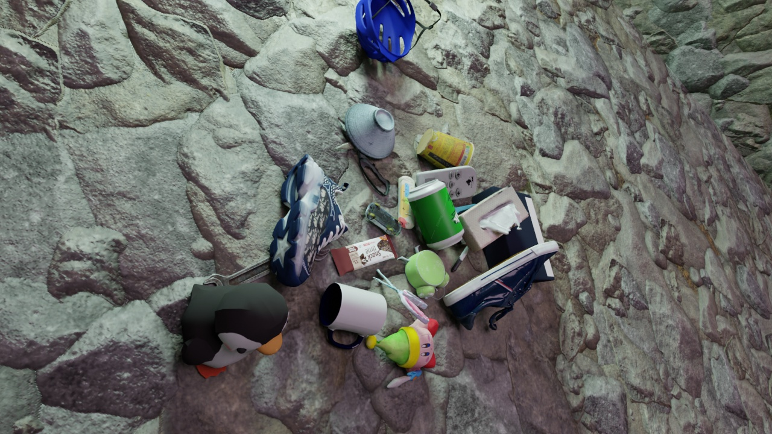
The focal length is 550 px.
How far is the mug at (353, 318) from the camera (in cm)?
100.4
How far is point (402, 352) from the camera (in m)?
1.01
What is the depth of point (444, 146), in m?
1.28
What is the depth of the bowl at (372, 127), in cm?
122.0
